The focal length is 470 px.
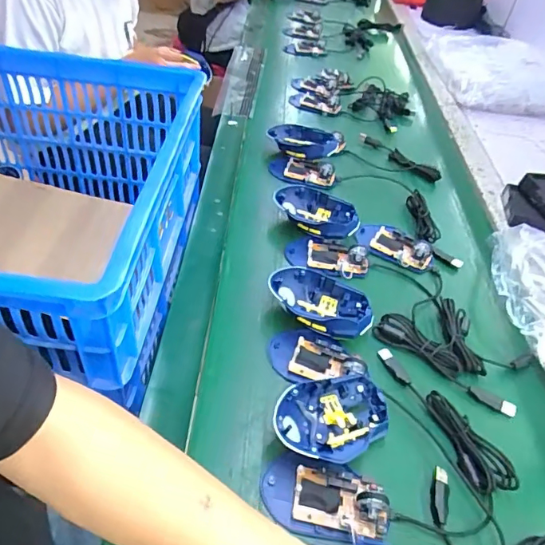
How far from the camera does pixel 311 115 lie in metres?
0.943

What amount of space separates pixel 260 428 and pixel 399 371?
16.7 cm

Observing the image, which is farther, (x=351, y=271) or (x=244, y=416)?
(x=351, y=271)

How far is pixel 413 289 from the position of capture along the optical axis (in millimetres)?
614

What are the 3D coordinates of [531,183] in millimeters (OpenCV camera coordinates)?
(404, -140, 761)

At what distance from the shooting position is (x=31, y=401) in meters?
0.277

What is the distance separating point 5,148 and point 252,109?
1.529ft

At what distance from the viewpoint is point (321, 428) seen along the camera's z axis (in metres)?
0.459

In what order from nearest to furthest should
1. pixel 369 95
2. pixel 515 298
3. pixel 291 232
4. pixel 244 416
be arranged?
pixel 244 416 → pixel 515 298 → pixel 291 232 → pixel 369 95

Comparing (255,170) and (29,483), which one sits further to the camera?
(255,170)

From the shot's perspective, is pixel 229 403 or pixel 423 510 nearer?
pixel 423 510

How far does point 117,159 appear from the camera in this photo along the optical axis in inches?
31.65

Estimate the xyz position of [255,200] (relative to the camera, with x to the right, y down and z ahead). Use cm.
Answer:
(-2.7, -11.2, 72.2)

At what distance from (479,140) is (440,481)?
0.702 metres

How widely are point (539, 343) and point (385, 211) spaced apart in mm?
289

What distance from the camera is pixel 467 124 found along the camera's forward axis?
92.9 centimetres

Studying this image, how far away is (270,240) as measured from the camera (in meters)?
0.663

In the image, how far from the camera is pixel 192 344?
509 mm

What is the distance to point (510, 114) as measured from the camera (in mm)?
1020

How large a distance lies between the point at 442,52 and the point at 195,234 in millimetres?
902

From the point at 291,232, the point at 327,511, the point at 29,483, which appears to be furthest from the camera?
the point at 291,232

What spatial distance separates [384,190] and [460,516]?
1.543 feet

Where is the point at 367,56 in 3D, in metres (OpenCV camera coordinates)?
(0.240, -0.552, 1.198)
